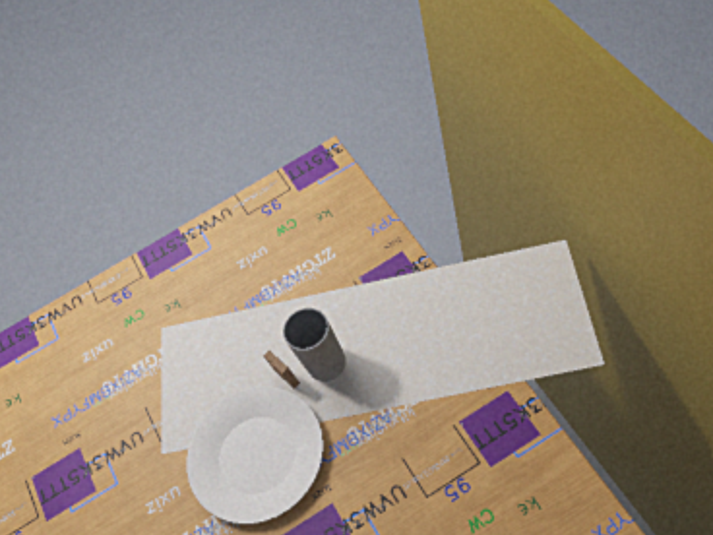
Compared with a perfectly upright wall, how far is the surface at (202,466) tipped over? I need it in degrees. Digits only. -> 72
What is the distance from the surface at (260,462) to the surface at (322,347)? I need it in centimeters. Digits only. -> 20
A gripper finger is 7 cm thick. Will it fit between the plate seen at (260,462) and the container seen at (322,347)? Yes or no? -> No.
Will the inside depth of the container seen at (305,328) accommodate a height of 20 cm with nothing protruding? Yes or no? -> No.
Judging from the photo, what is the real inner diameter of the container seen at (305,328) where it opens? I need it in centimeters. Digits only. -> 6
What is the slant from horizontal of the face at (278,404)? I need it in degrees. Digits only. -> 18
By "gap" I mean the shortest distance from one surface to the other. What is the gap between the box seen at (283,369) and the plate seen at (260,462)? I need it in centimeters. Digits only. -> 1
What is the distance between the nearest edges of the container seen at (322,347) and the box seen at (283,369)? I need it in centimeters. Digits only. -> 2
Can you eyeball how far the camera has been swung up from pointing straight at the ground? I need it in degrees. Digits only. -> 33
